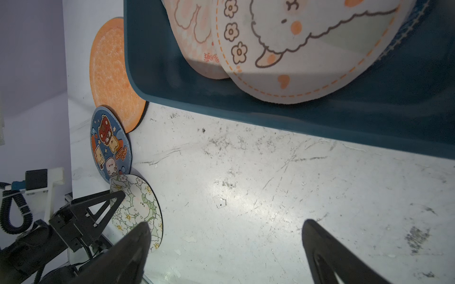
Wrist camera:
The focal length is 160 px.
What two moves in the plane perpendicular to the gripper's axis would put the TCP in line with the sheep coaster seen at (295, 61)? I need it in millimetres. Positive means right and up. (72, 82)
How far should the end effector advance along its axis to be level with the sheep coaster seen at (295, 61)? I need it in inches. 4.7
